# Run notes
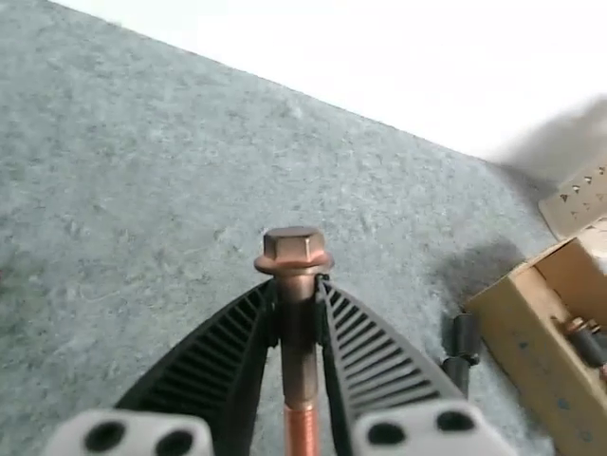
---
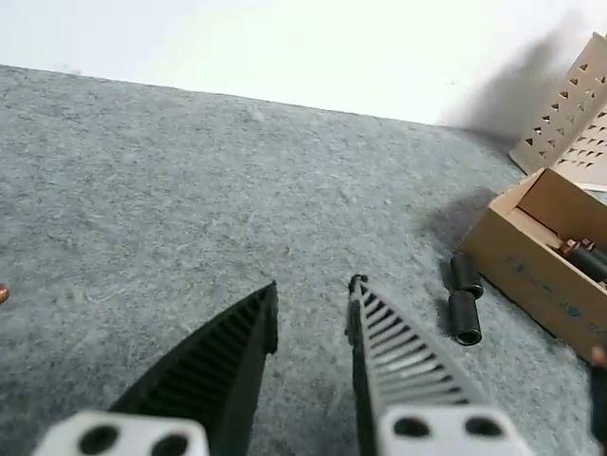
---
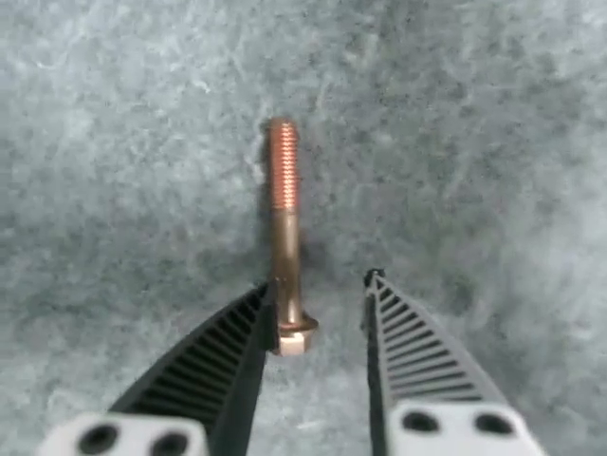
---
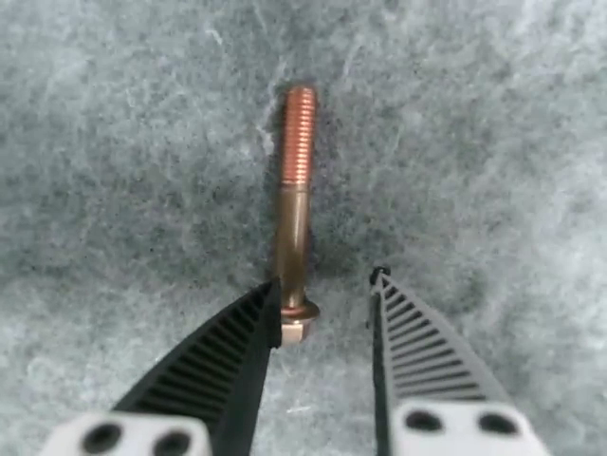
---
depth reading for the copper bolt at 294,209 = 12cm
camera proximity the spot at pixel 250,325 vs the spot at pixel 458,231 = The spot at pixel 250,325
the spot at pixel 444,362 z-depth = 9cm
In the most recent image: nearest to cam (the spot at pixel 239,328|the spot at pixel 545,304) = The spot at pixel 239,328
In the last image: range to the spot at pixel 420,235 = 13cm
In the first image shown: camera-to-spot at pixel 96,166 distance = 26cm
